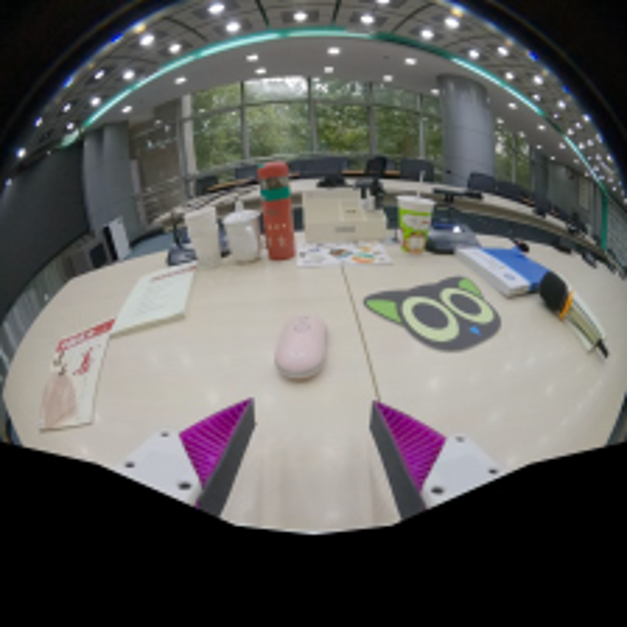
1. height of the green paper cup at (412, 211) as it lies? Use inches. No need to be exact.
It's 5in tall.
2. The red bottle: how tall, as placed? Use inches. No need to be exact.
I'd say 8in.
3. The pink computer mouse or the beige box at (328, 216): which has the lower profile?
The pink computer mouse is less tall.
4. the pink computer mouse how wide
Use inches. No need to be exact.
I'd put it at 2in.
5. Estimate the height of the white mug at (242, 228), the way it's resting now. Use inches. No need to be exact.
It stands 4in high.
